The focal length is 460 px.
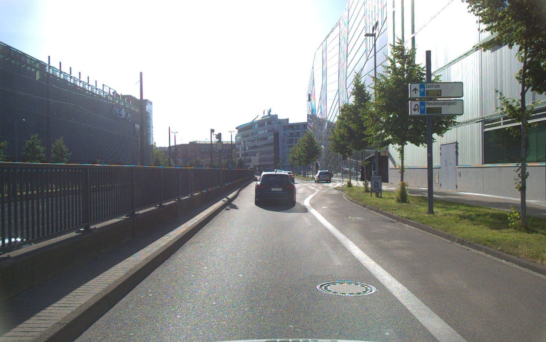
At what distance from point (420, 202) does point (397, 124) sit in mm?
3352

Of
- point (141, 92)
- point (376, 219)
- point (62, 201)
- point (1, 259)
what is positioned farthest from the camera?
point (141, 92)

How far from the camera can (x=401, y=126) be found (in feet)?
66.4

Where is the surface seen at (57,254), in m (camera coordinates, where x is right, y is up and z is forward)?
(-2.78, -1.03, 5.79)

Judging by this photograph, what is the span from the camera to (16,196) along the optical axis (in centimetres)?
525

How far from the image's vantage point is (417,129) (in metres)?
20.2

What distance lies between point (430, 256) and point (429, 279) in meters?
2.12

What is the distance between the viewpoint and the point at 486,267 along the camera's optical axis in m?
7.36

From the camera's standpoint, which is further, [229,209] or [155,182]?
[229,209]

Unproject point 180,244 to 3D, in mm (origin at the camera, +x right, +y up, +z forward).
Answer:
(-1931, -1443, 9175)

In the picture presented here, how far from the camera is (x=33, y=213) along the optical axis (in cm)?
554

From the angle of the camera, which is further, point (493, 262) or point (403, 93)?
point (403, 93)

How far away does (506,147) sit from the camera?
3071cm

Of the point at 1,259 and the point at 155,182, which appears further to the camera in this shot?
the point at 155,182

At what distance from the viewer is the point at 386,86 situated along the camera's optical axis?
66.8 feet

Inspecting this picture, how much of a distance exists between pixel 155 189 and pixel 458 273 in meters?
7.46

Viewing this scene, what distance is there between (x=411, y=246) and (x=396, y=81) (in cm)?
1168

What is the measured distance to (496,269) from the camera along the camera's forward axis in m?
7.14

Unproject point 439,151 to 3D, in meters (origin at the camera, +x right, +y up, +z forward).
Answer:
(10.50, 1.03, 29.71)

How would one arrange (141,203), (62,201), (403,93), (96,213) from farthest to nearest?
(403,93) > (141,203) > (96,213) > (62,201)

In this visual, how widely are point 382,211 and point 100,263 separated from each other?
40.4ft

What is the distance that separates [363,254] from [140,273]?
161 inches

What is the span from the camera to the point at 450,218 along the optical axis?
44.1ft
